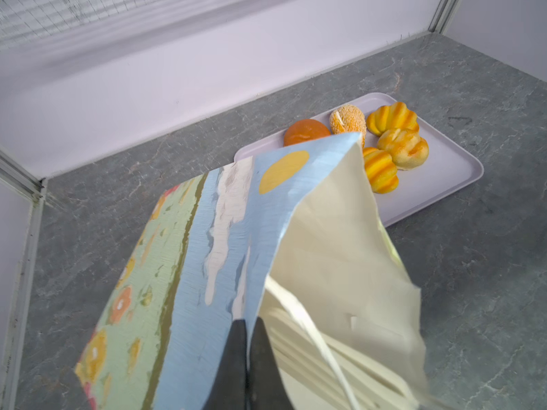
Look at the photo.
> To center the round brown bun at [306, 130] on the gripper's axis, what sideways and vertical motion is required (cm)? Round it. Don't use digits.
Right: thirteen centimetres, up: zero centimetres.
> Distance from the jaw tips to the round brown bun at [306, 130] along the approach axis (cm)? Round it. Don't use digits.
Thirty-nine centimetres.
